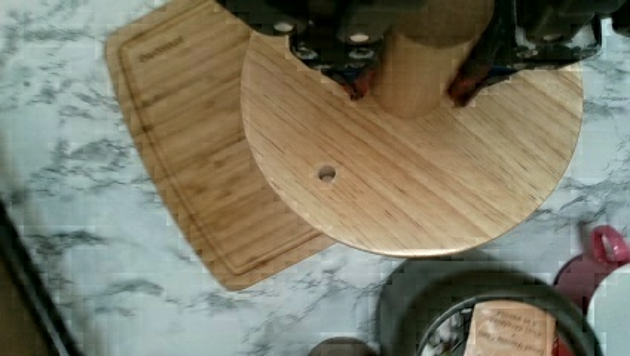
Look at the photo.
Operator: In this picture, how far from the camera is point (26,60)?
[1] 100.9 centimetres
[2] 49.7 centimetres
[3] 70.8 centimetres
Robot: 2
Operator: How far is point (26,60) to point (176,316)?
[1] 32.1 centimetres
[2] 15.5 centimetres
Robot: 1
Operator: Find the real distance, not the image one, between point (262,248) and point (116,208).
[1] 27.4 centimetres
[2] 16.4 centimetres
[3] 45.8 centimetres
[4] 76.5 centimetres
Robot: 2
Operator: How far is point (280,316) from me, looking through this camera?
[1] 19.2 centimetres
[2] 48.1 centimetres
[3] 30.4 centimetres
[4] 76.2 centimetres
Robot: 2
